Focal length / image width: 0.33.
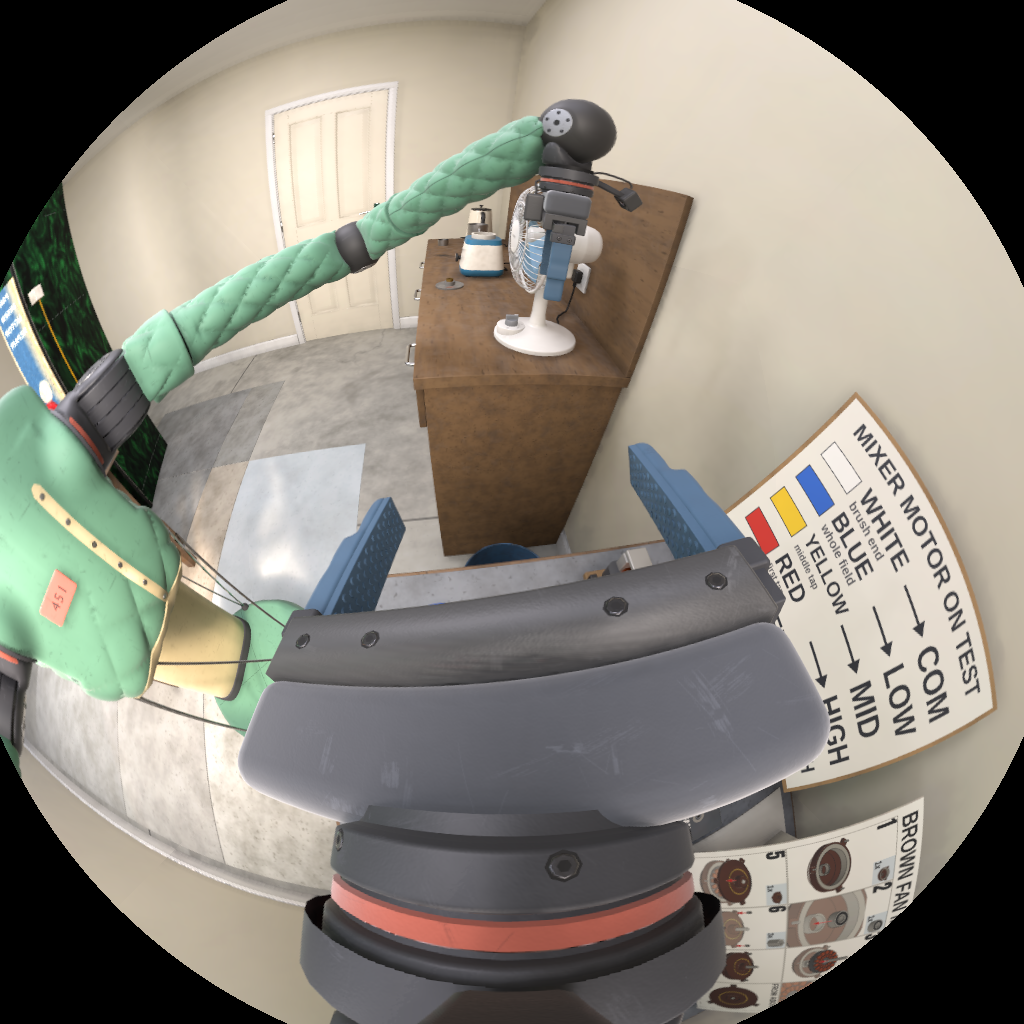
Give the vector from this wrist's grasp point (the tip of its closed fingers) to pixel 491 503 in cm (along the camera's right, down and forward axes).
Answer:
(-6.4, -1.6, 91.7)

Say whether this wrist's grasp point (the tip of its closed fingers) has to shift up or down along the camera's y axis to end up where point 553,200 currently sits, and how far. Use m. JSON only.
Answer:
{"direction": "up", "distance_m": 0.311}

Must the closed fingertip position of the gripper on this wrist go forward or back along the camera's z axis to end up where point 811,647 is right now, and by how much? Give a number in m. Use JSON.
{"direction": "forward", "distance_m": 0.085}

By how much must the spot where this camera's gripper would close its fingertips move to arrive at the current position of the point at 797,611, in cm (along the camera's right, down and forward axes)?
(31.2, 11.9, 11.0)

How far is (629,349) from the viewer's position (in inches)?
26.76

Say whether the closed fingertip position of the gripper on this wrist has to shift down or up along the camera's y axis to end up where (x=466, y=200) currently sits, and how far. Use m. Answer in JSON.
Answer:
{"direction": "up", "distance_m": 0.427}

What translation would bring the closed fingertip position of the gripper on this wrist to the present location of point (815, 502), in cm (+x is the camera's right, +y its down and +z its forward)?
(32.7, 0.0, 10.6)

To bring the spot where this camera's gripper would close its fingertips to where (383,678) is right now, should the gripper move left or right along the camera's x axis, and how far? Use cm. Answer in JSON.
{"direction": "left", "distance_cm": 2.3}

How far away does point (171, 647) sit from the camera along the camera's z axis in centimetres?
46.2

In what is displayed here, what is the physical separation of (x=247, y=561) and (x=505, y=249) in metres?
2.010

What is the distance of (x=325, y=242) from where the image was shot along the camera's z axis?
40.9cm

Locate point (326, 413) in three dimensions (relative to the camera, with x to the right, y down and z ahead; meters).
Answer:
(-1.097, -0.582, 1.727)

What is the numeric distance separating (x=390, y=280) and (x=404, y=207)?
2.219 metres

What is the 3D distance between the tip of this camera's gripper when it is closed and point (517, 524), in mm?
1057

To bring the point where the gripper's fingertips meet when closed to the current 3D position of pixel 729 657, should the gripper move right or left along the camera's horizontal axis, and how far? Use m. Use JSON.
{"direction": "right", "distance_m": 0.035}

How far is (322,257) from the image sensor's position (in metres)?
0.412

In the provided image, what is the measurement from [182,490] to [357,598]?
224.2cm

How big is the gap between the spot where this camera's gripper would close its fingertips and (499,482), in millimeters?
839

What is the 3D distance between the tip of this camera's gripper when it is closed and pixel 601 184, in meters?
0.401

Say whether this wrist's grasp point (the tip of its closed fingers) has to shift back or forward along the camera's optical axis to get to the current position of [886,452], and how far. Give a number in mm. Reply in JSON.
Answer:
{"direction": "forward", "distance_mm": 28}
